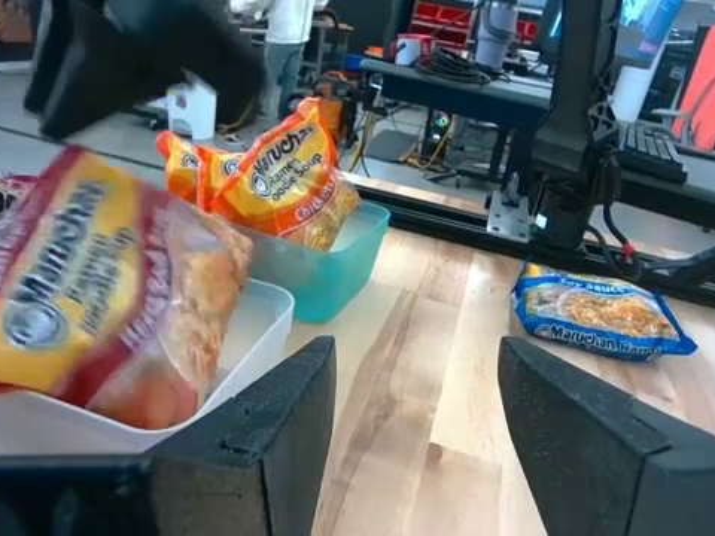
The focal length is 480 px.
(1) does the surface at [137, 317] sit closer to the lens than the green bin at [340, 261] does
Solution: Yes.
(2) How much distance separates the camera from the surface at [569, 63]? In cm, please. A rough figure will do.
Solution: 45 cm.
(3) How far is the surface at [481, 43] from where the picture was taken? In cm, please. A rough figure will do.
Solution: 125 cm.
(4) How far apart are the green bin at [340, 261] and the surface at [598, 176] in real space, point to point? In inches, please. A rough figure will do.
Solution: 12 in.
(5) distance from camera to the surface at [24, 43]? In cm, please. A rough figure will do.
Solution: 454 cm.
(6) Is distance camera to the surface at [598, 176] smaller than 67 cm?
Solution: Yes.
